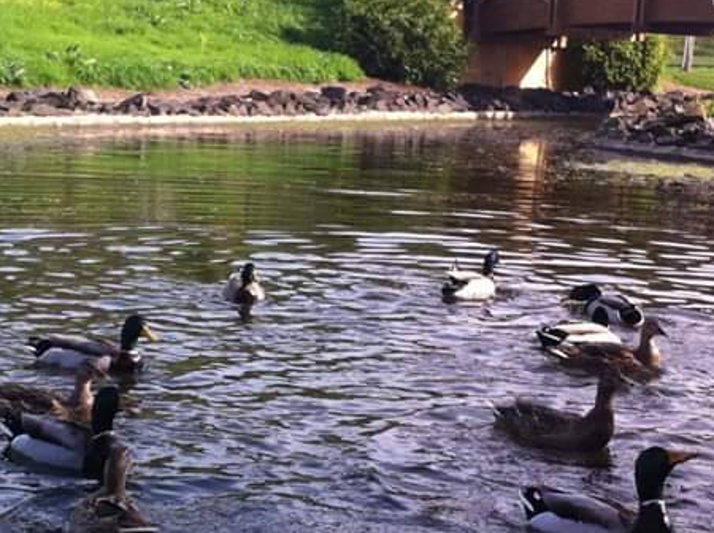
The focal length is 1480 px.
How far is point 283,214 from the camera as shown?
2374 centimetres

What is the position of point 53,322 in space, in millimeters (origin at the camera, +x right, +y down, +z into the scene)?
(-2896, 529, 13981)

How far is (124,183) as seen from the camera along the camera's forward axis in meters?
27.1

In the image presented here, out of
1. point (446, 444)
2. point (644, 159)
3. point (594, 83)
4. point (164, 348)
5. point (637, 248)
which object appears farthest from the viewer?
point (594, 83)

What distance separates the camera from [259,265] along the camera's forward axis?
18.2m

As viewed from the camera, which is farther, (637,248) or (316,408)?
(637,248)

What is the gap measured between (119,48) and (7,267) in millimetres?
35130

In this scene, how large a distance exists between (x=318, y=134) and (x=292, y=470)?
115 ft

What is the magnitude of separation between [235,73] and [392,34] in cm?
829

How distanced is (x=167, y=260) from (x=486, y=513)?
9.87m

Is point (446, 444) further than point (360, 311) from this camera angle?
No

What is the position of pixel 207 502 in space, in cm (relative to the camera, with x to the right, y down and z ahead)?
(-89, 141, 878)

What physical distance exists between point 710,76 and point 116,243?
53247 millimetres

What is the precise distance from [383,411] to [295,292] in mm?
5318

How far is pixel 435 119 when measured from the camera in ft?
177

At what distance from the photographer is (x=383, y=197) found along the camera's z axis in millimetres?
27232

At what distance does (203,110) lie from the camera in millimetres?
47317

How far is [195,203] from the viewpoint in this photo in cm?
2453

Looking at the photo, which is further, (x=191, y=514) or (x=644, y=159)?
(x=644, y=159)

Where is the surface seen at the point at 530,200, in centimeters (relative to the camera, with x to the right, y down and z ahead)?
(309, -116, 2756)

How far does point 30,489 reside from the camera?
894 cm

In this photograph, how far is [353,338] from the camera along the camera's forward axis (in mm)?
14063

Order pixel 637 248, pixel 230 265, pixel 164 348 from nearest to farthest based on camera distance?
1. pixel 164 348
2. pixel 230 265
3. pixel 637 248
